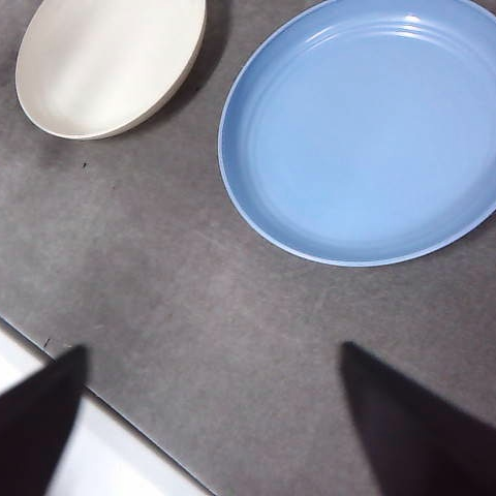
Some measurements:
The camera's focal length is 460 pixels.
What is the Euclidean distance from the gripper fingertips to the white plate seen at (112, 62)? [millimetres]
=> The fingertips are 380 mm from the white plate seen at (112, 62).
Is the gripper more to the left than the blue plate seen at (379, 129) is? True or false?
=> True
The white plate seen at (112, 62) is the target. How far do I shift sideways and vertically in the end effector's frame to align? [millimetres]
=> The sideways and vertical offset from the gripper's axis to the white plate seen at (112, 62) is 94 mm left and 74 mm up.
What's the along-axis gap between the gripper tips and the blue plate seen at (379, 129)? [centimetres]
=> About 22.9 cm along the axis.
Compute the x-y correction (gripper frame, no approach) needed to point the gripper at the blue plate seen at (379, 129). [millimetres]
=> In the gripper's frame, pointing the fingers straight at the blue plate seen at (379, 129) calls for a shift of 115 mm right and 30 mm up.
